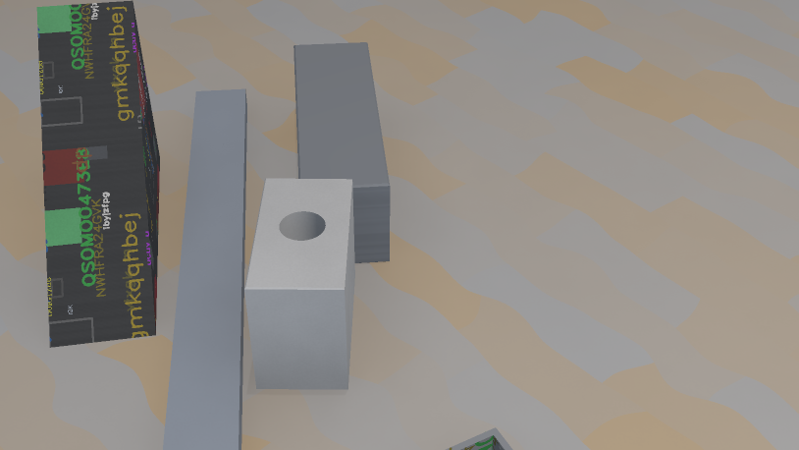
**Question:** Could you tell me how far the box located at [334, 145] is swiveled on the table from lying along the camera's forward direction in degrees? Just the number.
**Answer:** 6

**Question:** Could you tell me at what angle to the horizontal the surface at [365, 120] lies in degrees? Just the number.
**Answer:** 0

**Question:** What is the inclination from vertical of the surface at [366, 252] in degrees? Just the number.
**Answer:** 0

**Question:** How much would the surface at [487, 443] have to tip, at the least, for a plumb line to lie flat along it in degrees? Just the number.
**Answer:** 1

